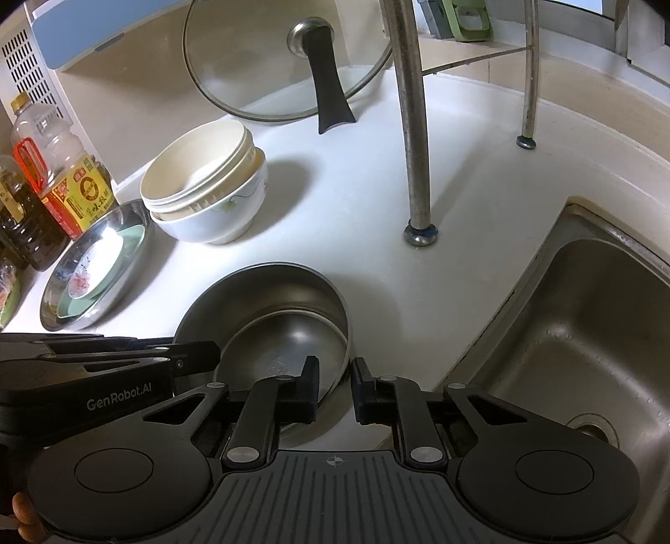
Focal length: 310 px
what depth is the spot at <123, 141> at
33.9 centimeters

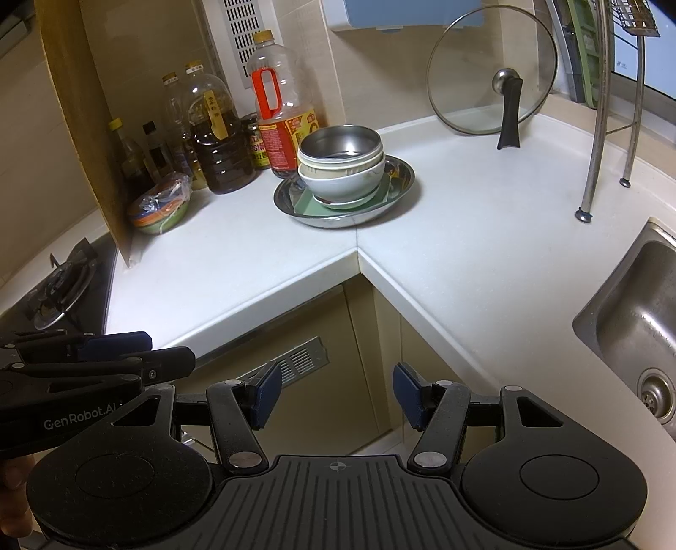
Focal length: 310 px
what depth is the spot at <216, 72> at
54.9 centimeters

